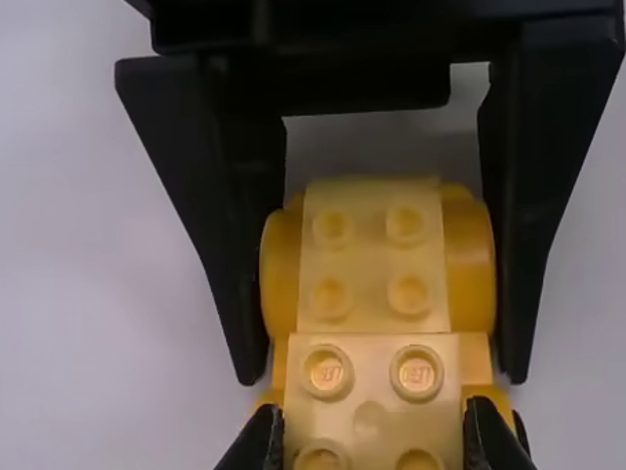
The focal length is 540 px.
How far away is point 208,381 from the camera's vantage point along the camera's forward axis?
0.151 metres

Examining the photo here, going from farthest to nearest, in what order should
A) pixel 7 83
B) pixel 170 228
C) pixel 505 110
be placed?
pixel 7 83 → pixel 170 228 → pixel 505 110

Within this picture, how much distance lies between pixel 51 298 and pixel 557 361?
0.150 meters

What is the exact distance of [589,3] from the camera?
3.60 inches

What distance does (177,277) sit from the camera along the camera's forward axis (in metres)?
0.168

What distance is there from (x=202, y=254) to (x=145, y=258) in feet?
0.189

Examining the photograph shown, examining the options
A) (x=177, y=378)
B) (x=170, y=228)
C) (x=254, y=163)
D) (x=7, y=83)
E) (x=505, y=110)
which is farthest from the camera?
(x=7, y=83)

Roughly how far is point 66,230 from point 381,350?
12.8 centimetres

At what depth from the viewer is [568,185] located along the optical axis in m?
0.103

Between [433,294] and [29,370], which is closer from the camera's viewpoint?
[433,294]

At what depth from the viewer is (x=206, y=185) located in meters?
0.116

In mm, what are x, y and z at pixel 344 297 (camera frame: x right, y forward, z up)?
(7, 113, -13)

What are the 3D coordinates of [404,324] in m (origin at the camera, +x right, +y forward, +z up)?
(0.019, 0.107, -0.018)

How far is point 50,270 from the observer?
0.584 ft

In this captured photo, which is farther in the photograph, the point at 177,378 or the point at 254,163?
the point at 177,378

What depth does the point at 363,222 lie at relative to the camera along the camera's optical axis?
0.395 feet

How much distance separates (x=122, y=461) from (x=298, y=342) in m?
0.074

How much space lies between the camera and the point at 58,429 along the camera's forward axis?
15.3cm

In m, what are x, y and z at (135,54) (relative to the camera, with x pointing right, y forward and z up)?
(-0.070, 0.220, 0.072)

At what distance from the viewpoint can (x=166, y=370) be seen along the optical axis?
0.155 m

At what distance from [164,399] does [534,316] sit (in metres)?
0.100

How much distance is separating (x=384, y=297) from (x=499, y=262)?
28mm

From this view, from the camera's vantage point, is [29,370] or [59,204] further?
[59,204]
